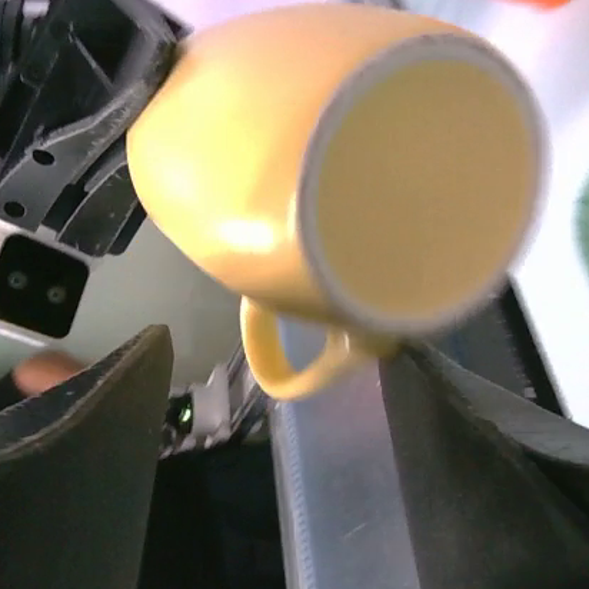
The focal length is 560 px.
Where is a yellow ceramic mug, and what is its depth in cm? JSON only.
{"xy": [335, 157], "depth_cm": 9.7}
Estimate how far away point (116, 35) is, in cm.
19.8
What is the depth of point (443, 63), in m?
0.097
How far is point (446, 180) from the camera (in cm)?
10.4
